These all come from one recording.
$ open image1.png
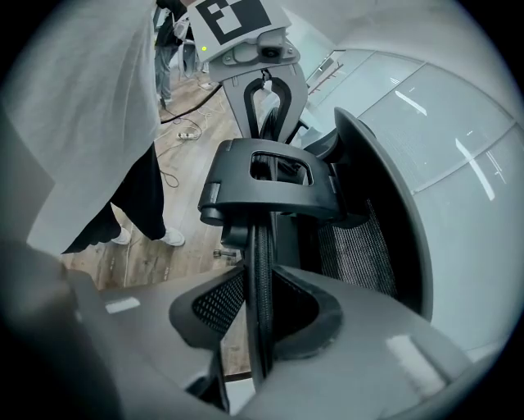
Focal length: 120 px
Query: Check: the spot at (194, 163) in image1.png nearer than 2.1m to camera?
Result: Yep.
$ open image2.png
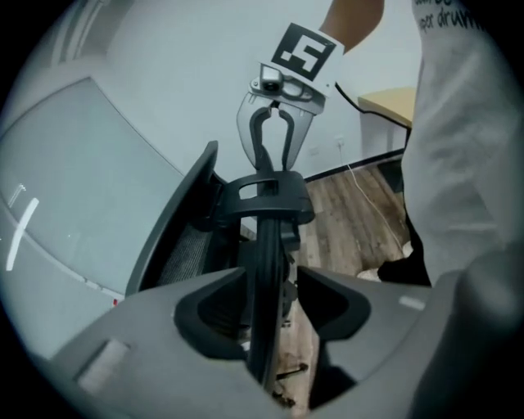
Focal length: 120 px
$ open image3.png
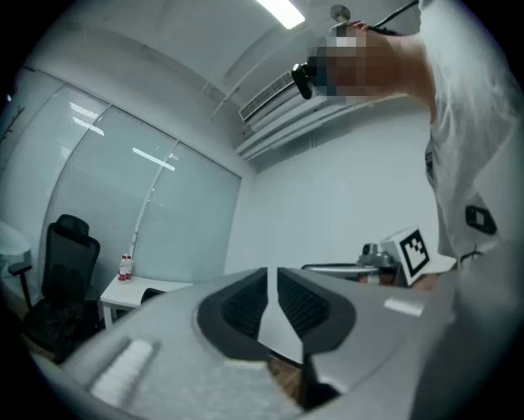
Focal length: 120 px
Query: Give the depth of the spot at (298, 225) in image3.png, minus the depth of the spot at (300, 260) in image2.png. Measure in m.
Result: 0.310
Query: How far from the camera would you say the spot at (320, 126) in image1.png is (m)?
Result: 1.374
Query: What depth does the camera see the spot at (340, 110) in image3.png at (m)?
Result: 1.064
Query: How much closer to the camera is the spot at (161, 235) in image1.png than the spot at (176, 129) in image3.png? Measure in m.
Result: 0.535
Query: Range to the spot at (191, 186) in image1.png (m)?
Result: 0.995
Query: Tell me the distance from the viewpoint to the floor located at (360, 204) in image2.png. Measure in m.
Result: 0.934
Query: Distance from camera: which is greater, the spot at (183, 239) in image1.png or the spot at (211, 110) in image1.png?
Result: spot at (211, 110) in image1.png
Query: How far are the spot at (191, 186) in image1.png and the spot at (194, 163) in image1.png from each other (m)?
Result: 0.251
